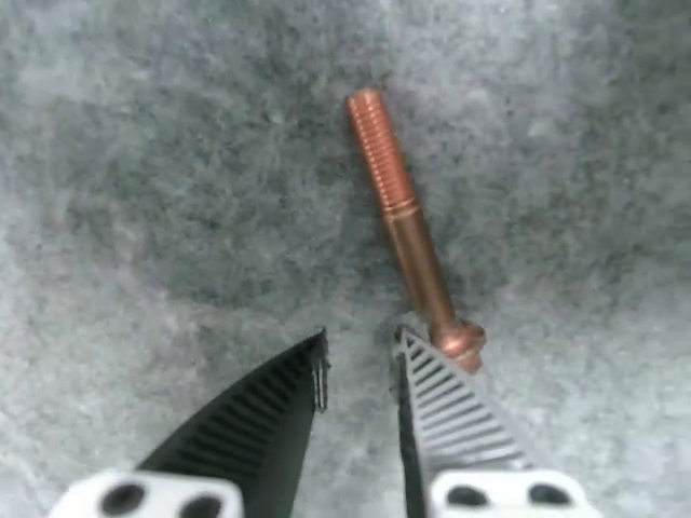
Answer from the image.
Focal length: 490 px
Quick one: depth of the spot at [625, 72]?
A: 0.113 m
B: 0.035 m
C: 0.063 m
D: 0.019 m

A: 0.113 m

In the actual world, the spot at [324, 223] is how far from the copper bolt located at [402, 217]?

0.023 m.

Find the distance between the copper bolt located at [402, 217] and the camera.
A: 0.516 m
B: 1.050 m
C: 0.125 m
D: 0.253 m

C: 0.125 m

Does the spot at [594, 423] or the spot at [177, 162] sit farther from the camera?
A: the spot at [594, 423]
B: the spot at [177, 162]

A: the spot at [594, 423]

